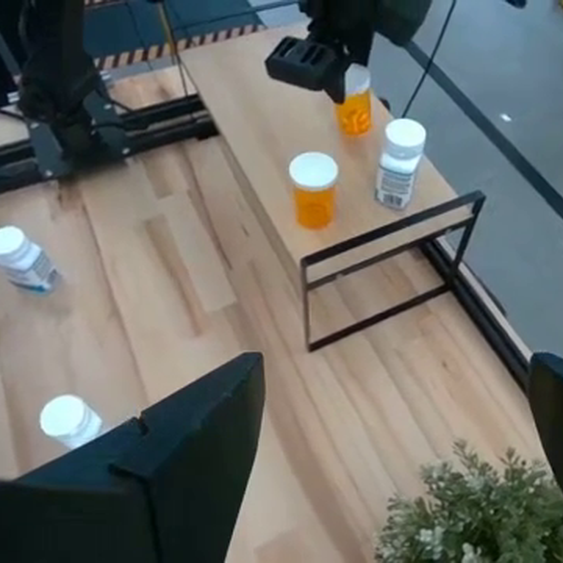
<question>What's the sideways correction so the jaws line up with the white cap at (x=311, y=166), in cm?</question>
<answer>left: 5.1 centimeters</answer>
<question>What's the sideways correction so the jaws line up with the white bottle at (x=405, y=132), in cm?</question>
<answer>right: 3.8 centimeters</answer>
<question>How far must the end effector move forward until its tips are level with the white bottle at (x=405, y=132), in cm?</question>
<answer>40.7 centimeters</answer>
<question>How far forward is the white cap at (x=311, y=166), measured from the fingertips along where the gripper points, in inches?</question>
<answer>15.3 inches</answer>
